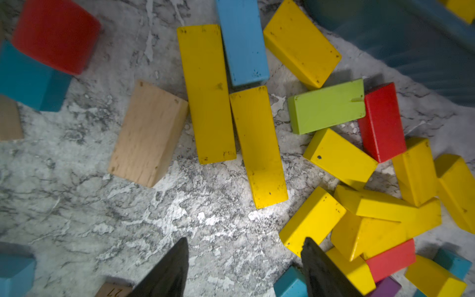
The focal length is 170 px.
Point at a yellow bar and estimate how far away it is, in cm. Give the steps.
Position in the image: (200, 41)
Edge pixels: (188, 96), (228, 90)
Apparent size = sqrt((228 - 188)**2 + (96 - 90)**2) = 40 px
Physical size ~ 2.8 cm
Distance = focal length * physical size / apparent size = 170 * 2.8 / 40 = 11.9 cm
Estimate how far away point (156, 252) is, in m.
0.147
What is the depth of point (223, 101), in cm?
12.0
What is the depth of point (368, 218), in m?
0.138
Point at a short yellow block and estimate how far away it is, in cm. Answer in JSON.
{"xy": [330, 152], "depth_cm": 13.7}
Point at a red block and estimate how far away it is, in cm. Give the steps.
Position in the image: (381, 125)
Edge pixels: (373, 88), (387, 160)
Apparent size = sqrt((387 - 373)**2 + (160 - 88)**2) = 73 px
Physical size ~ 6.0 cm
Distance = focal length * physical size / apparent size = 170 * 6.0 / 73 = 14.0 cm
